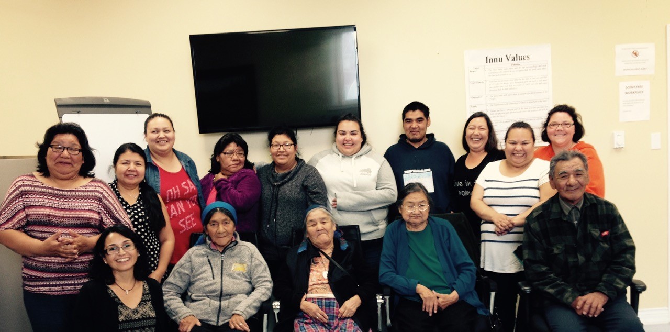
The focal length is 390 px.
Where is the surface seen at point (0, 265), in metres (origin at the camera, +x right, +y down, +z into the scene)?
(-2.02, 0.60, 2.35)

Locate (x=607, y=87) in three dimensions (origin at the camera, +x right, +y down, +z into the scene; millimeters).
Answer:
(2284, -661, 3260)

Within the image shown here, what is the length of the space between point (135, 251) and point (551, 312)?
2.24 metres

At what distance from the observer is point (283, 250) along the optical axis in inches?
103

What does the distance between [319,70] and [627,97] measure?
8.49 feet

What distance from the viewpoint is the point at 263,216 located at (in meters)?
2.71

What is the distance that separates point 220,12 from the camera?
3193 millimetres

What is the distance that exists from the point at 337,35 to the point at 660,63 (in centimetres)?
268

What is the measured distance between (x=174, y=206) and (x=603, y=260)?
8.35 ft

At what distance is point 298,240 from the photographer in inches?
101

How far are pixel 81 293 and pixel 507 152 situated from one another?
2.53m

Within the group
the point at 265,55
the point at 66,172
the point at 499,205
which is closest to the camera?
the point at 66,172

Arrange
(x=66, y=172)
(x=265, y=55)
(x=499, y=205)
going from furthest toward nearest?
1. (x=265, y=55)
2. (x=499, y=205)
3. (x=66, y=172)

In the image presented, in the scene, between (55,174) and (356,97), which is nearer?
(55,174)

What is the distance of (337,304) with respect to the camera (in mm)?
2232

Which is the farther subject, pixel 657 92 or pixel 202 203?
pixel 657 92

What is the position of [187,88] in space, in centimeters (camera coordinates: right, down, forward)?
(-123, -65, 325)

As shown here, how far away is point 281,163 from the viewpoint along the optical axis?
2.71 meters

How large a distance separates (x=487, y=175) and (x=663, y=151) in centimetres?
192

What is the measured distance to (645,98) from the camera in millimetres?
3240

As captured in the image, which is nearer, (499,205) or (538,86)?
(499,205)

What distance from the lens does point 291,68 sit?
3.18 m

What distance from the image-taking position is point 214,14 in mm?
3193
